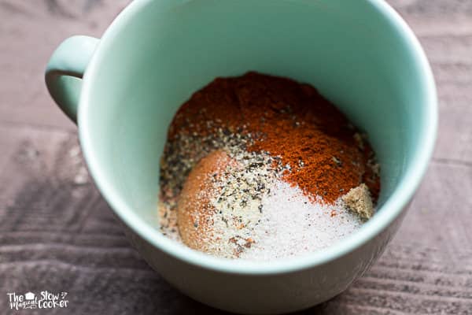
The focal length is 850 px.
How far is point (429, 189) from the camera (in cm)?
30.9
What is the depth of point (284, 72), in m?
0.298
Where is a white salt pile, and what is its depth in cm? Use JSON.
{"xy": [297, 224], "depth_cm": 25.4}
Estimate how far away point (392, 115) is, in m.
0.265
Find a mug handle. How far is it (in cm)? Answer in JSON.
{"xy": [69, 72], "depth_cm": 25.5}
